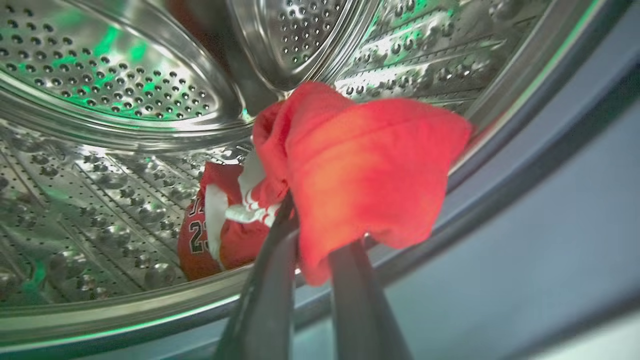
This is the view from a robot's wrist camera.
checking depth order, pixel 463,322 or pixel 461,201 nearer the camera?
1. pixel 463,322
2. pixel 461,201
1
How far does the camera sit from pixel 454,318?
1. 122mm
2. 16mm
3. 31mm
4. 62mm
1
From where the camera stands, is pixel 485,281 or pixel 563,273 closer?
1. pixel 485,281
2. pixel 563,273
2
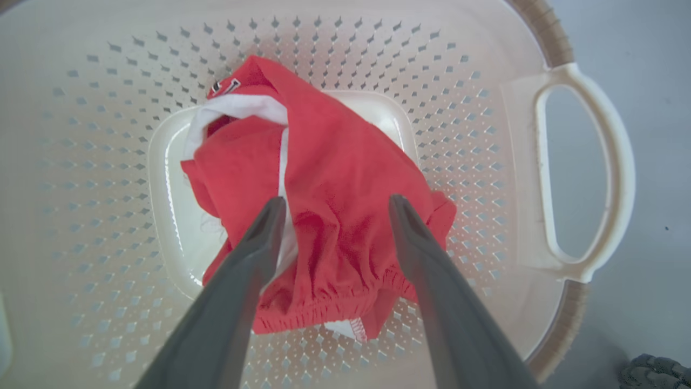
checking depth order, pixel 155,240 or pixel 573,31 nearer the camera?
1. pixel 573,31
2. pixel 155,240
2
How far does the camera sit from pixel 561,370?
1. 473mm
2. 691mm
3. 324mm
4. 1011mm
3
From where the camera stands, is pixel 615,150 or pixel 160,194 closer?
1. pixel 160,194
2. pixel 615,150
2
